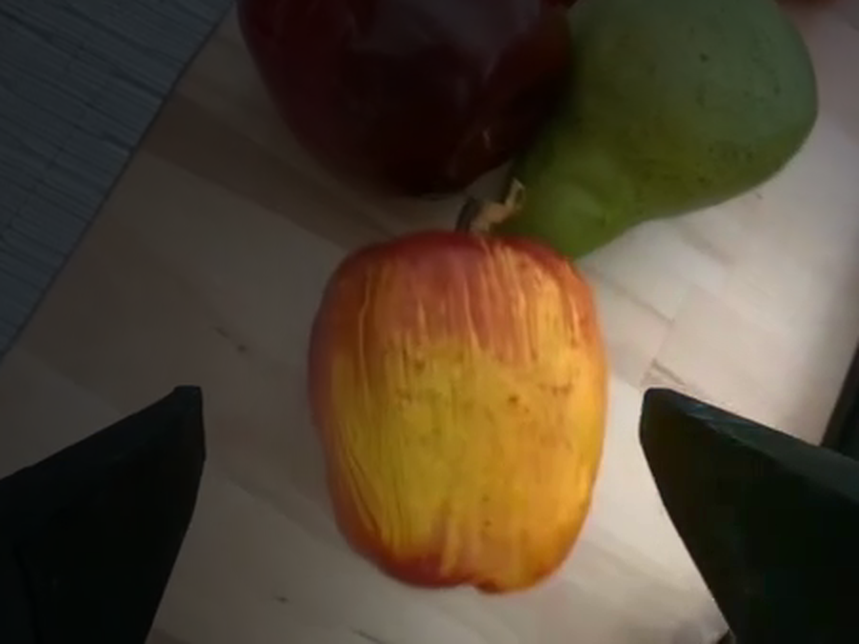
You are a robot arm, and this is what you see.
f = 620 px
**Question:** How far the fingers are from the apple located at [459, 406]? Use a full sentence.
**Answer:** Distance from the claw tips to the apple located at [459, 406] is estimated at 23 mm.

